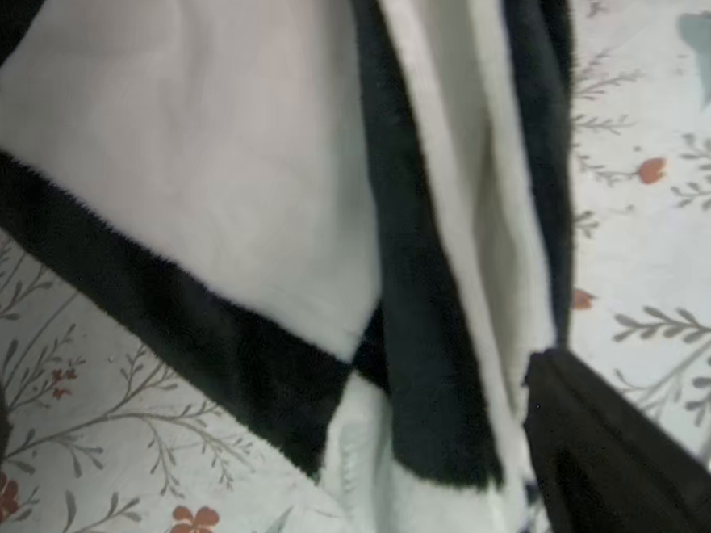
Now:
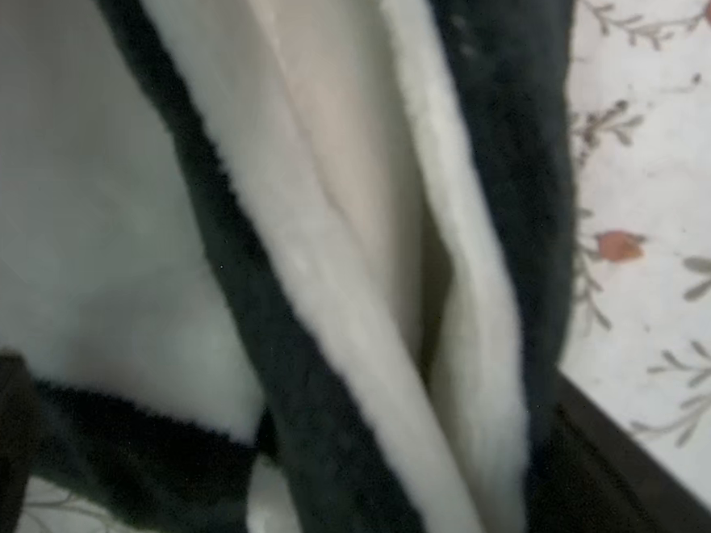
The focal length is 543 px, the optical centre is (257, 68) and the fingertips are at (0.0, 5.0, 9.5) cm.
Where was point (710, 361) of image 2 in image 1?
[625, 384]
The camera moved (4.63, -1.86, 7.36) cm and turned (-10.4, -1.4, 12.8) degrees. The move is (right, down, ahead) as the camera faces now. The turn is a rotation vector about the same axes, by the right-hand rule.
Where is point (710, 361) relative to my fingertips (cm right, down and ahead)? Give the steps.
Same point in image 1: (625, 384)
Lens distortion: small
Corrected for the turn = (625, 384) rotated by (10.4, 1.4, -12.8) degrees = (665, 185)
Disparity in y = 185 - 361 = -176 px
Pixels from centre = 185 - 68 = 117 px
Depth = (focal length × move down - pixels from centre × move ahead) / disparity = (543 × (-1.86) - 117 × 7.36) / (-176) = (-1009.98 - 861.12) / (-176) = -1871.1 / (-176) = 10.6 cm
Right of the camera ≈ 8.9 cm
Down from the camera ≈ 5.4 cm
Offset = (right, down, depth) - fingertips = (8.9, 5.4, 10.6) - (0.0, 5.0, 9.5) = (8.9, 0.4, 1.1) cm
Between the fingers? no
